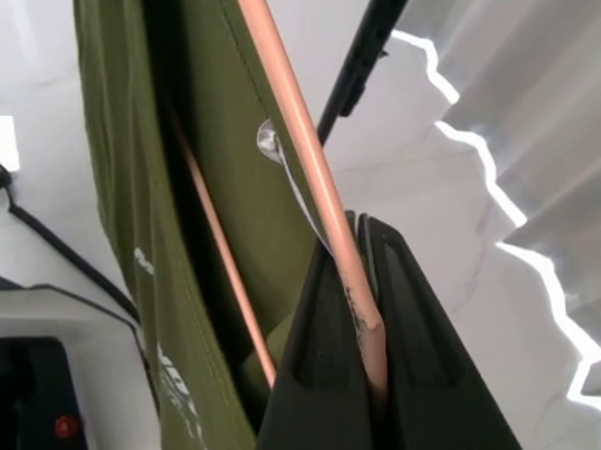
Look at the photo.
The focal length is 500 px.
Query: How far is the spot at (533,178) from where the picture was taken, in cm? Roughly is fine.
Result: about 130 cm
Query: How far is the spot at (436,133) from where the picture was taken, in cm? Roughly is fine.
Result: about 147 cm
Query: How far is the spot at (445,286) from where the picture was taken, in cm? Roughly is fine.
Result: about 125 cm
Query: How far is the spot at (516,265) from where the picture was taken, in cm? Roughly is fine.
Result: about 132 cm
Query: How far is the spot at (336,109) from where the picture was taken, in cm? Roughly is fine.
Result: about 80 cm
